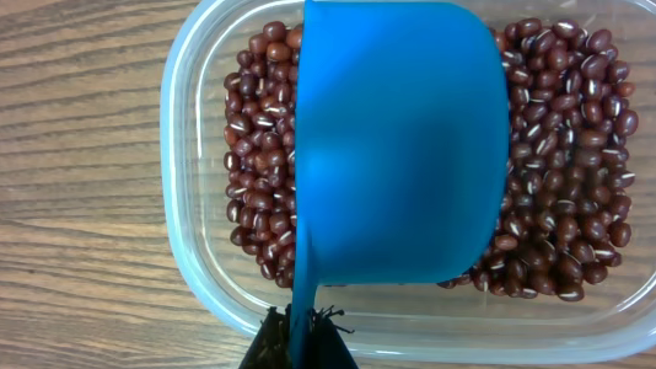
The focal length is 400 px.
The point at <273, 225> — depth (inches)? -> 5.8
The point at <177, 219> — depth (inches)? -> 4.8
The point at <79, 247> — depth (inches)? -> 8.1
The point at <576, 48> — depth (inches)? -> 5.2
The point at <406, 300> — depth (inches)? -> 7.6
